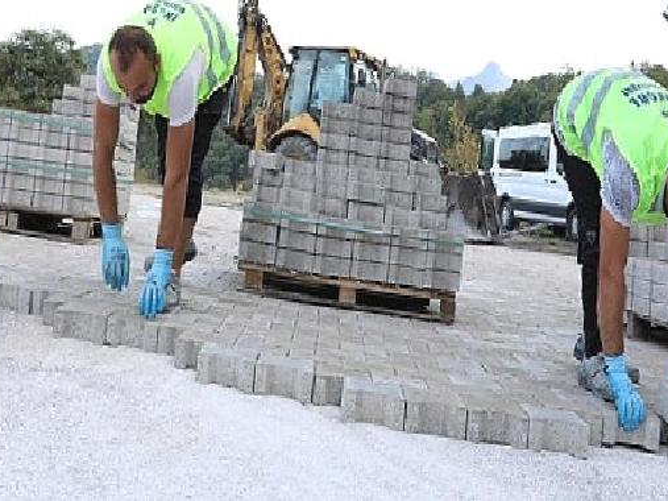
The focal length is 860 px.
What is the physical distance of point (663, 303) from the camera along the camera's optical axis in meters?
5.33

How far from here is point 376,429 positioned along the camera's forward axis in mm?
2873

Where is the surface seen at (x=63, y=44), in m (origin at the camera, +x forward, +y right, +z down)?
(26.83, -8.49, -6.48)

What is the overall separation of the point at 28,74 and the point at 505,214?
52.4 ft

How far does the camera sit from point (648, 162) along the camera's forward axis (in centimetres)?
285

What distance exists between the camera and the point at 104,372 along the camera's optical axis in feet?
10.4

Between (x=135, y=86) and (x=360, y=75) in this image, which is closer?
(x=135, y=86)

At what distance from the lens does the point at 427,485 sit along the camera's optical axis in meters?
2.43

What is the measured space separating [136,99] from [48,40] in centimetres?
2463

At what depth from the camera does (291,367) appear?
3.12 meters

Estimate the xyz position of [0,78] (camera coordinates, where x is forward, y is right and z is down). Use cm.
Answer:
(2620, -1024, -528)

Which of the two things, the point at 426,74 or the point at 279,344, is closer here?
the point at 279,344

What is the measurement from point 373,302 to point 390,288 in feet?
1.50

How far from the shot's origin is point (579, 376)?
3.60m

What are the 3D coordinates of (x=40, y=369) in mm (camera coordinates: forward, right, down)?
(3131, -1078, 438)

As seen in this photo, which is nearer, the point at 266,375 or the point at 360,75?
the point at 266,375

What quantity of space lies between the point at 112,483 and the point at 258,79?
11.7 meters

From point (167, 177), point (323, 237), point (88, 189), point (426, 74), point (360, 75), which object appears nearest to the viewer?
point (167, 177)

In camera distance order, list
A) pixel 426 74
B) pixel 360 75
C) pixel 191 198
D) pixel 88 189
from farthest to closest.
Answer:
1. pixel 426 74
2. pixel 360 75
3. pixel 88 189
4. pixel 191 198

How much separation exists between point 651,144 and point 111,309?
235 cm

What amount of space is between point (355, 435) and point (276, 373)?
45 centimetres

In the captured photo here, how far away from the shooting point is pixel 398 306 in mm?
5791

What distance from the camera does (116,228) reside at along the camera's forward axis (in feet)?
13.6
